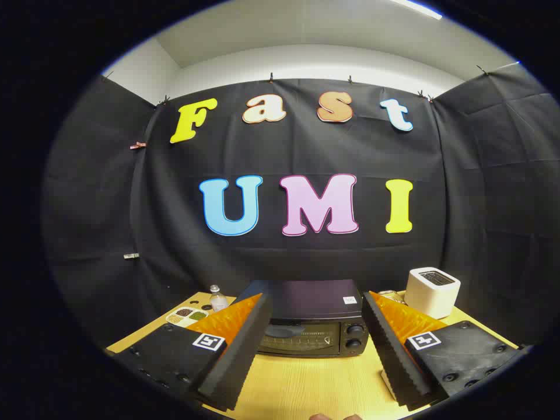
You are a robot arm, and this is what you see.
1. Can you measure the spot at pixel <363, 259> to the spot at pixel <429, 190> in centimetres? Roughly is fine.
I get 58 cm.
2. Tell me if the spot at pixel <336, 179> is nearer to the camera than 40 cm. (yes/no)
no
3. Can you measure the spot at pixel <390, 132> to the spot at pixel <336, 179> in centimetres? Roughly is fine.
Estimated: 47 cm.
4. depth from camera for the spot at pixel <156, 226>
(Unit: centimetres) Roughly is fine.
90 cm, roughly.
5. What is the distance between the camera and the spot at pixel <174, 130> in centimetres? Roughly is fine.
96 cm.
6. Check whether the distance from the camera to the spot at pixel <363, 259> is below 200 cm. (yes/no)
yes
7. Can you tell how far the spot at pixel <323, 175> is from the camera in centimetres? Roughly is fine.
88 cm from the camera.
